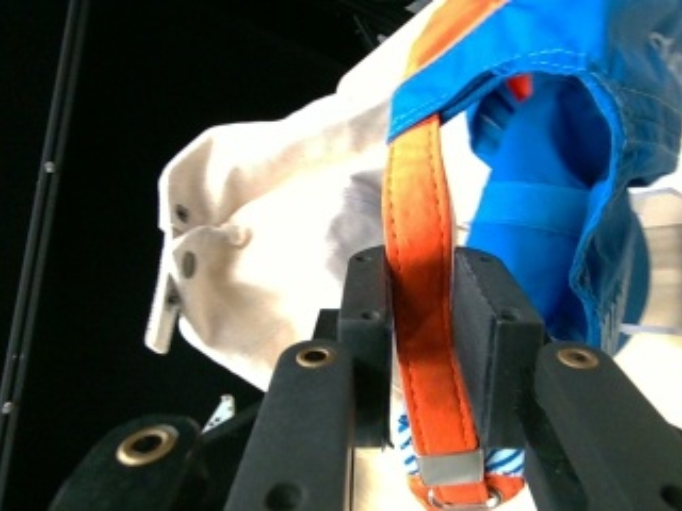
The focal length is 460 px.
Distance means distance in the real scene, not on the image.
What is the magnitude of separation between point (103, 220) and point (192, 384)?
46.4 centimetres

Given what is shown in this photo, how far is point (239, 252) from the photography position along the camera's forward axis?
25.8cm

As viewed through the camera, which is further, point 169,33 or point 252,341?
point 169,33

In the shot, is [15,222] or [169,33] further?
[169,33]

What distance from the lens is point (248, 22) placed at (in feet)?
4.462

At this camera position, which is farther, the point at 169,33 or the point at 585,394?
the point at 169,33

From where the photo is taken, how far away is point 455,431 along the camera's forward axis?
111 mm

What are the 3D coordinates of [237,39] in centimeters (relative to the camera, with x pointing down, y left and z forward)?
(-61.6, 29.1, 134.3)

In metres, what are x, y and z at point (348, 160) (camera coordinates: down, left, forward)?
(-0.052, -0.005, 0.254)

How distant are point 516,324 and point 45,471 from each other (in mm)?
1299

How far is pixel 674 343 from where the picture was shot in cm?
24.7

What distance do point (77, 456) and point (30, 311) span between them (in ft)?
1.143

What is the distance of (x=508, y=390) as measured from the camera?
76 millimetres

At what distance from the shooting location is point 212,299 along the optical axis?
0.248m

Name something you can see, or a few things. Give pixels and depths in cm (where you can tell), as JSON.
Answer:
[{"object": "blue crown", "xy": [567, 118]}, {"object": "white cap", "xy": [248, 277], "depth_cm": 25.6}]

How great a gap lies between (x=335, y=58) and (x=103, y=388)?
45.36 inches

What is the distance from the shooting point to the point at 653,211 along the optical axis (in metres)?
0.263

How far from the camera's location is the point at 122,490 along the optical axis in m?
0.052
